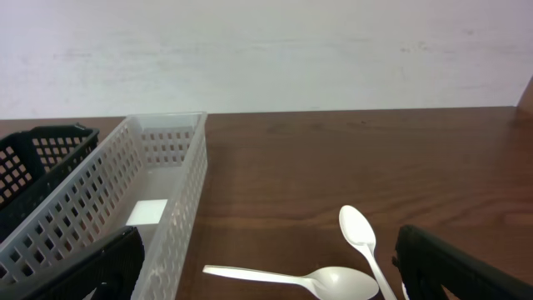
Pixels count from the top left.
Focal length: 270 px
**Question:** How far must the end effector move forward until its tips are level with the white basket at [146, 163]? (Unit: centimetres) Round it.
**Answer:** 31 cm

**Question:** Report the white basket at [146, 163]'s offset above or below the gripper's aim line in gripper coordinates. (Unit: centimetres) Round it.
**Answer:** down: 13 cm

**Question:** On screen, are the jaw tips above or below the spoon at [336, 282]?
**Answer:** above

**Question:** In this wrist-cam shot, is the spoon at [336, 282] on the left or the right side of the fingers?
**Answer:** right

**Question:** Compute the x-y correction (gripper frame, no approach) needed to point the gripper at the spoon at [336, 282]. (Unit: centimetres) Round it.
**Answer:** right: 7 cm and down: 15 cm

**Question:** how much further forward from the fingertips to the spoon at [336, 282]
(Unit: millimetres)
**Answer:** 108 mm

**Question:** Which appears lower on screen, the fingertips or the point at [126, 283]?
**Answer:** the point at [126, 283]

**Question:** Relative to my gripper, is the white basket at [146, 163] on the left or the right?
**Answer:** left

